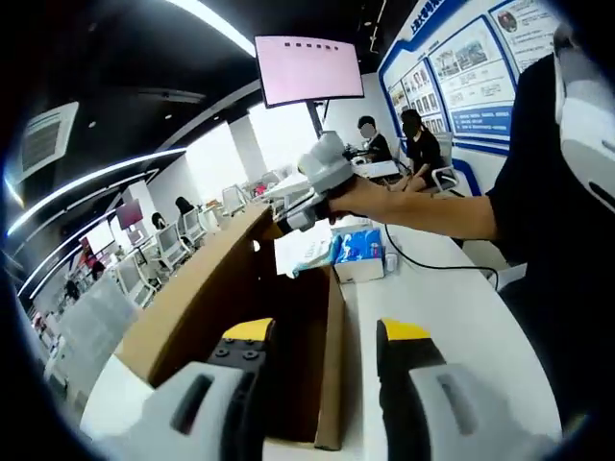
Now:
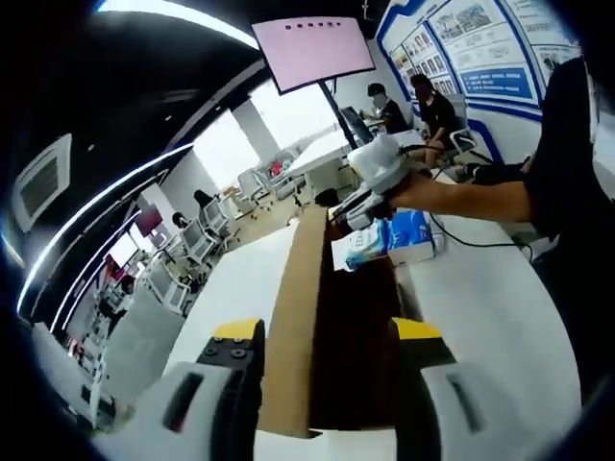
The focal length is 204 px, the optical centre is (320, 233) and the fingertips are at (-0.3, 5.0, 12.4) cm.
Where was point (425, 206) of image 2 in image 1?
[368, 210]
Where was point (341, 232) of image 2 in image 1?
[281, 231]
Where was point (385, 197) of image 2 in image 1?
[325, 196]
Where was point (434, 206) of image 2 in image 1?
[379, 210]
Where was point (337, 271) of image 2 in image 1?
[280, 275]
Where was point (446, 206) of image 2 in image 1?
[392, 212]
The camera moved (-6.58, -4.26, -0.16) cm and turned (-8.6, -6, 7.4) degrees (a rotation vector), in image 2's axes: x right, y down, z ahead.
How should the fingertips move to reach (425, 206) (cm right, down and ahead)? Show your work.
In image 1: (368, 210)
Lens distortion: too large to triangulate
Estimated depth ≈ 27.3 cm
Right of the camera ≈ 15.5 cm
Down from the camera ≈ -4.0 cm
Offset = (right, down, depth) − fingertips = (15.5, -4.0, 27.3) − (-0.3, 5.0, 12.4) = (15.8, -9.0, 14.9) cm
Would the fingertips close on that exact spot? no
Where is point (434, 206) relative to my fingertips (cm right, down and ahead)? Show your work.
In image 1: (379, 210)
Lens distortion: too large to triangulate
Estimated depth ≈ 26.7 cm
Right of the camera ≈ 17.0 cm
Down from the camera ≈ -4.0 cm
Offset = (right, down, depth) − fingertips = (17.0, -4.0, 26.7) − (-0.3, 5.0, 12.4) = (17.3, -9.0, 14.3) cm
Would the fingertips close on that exact spot? no
